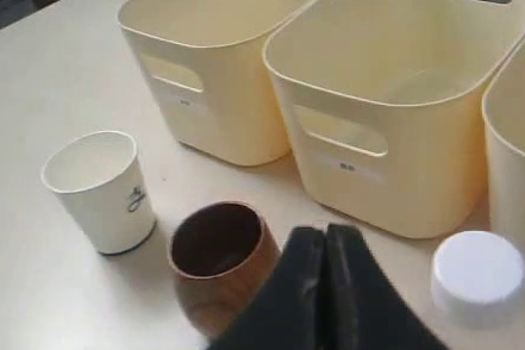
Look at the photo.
Question: Suppose the paper cup seen at 112,222 gets flicked horizontally so it leaves the picture as soon as possible. Does it go right or left? Return JSON.
Answer: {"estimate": "left"}

Question: Between the bottle seen at 486,320 and the wooden cup seen at 224,249, which has the larger pixel column number, counting from the image's left edge: the bottle seen at 486,320 or the wooden cup seen at 224,249? Return JSON.
Answer: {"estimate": "the bottle"}

Question: Which way should a virtual pan shift the view, right or left, so that the paper cup seen at 112,222 drifts toward the centre? Return JSON.
Answer: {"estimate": "left"}

Question: Wedging a spacer between the wooden cup seen at 224,249 and the bottle seen at 486,320, should it be placed just right or left of the wooden cup seen at 224,249 in the image? Return JSON.
Answer: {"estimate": "right"}

